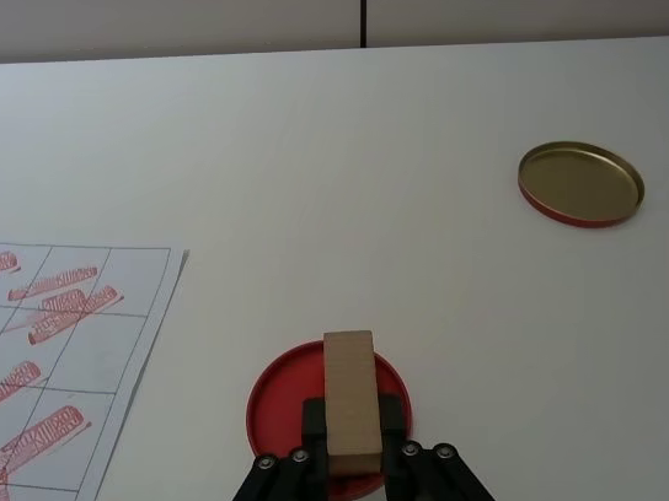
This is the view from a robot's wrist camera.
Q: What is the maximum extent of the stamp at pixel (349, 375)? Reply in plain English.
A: The maximum extent of the stamp at pixel (349, 375) is roughly 4.9 cm.
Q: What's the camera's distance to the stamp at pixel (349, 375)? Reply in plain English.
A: From the viewpoint of this photo, the stamp at pixel (349, 375) is 16.8 cm away.
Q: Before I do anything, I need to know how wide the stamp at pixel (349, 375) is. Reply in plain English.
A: The real width of the stamp at pixel (349, 375) is roughly 1.8 cm.
